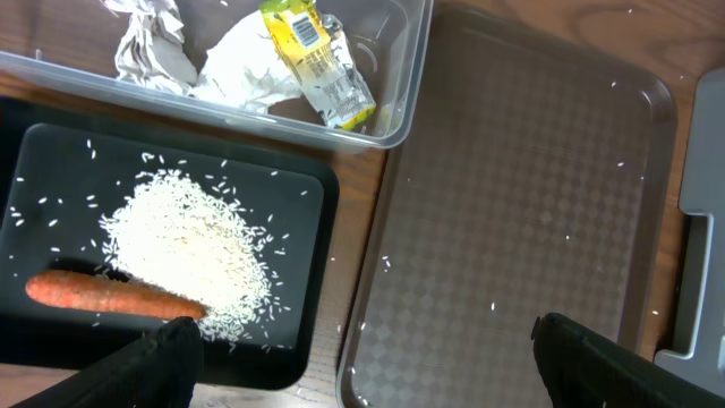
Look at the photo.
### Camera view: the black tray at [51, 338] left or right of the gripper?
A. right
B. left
B

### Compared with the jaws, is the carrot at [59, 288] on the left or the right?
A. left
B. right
A

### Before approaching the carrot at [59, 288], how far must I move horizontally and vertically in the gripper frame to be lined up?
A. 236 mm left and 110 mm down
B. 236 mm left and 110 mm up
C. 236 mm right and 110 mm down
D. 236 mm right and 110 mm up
A

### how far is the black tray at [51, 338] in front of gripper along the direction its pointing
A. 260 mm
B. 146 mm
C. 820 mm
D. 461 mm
B

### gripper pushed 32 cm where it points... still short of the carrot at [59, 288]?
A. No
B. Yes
A

